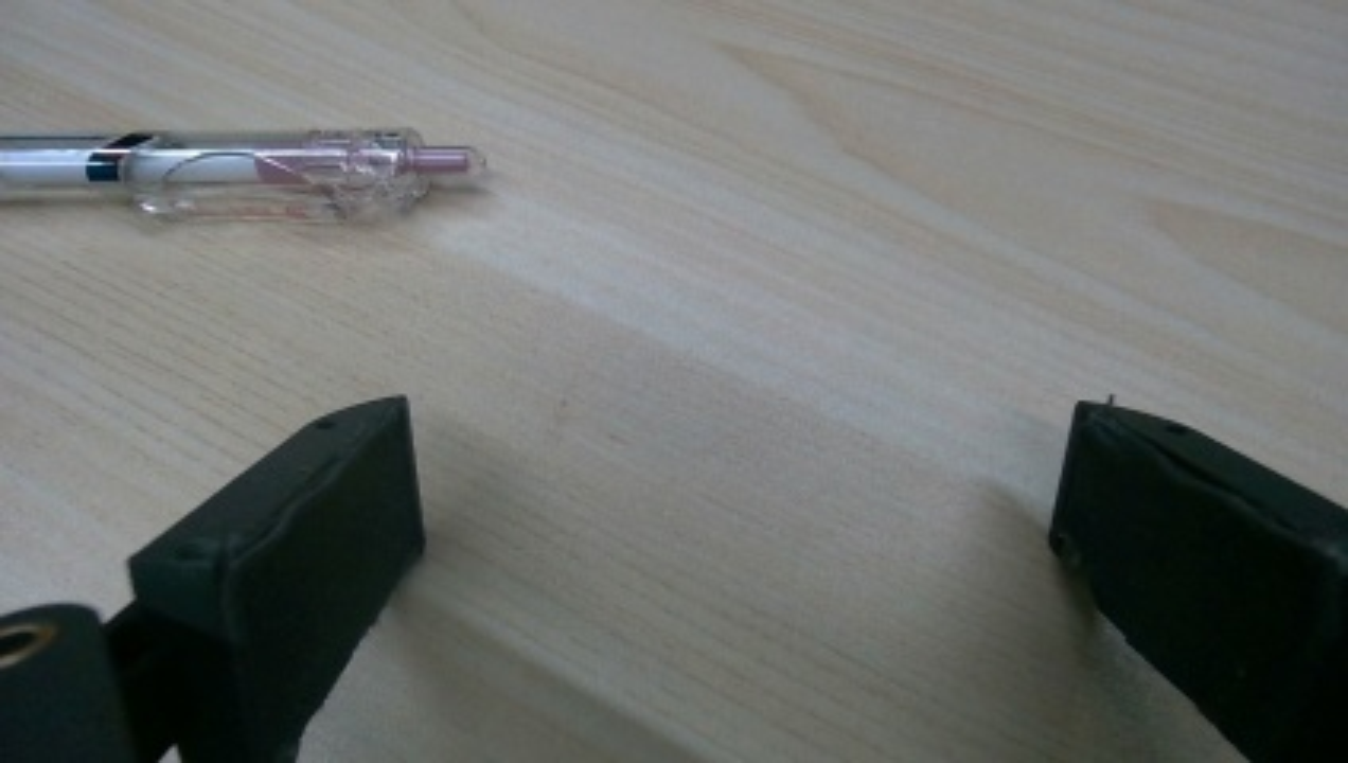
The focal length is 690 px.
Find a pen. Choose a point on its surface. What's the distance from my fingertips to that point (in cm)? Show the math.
Where the fingertips would meet: pixel (727, 421), depth: about 11.2 cm
Pen: pixel (240, 170), depth: about 11.9 cm
Ahead = object depth - fingertip depth = 11.9 - 11.2 = 0.7 cm
Right of the fingertips: about -8.4 cm
Down from the fingertips: about -4.3 cm
Total distance = sqrt(ahead^2 + right^2 + down^2) = sqrt(0.7^2 + (-8.4)^2 + (-4.3)^2) = 9.5 cm
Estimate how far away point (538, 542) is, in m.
0.098
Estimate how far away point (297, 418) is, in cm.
10.7
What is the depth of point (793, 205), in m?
0.126
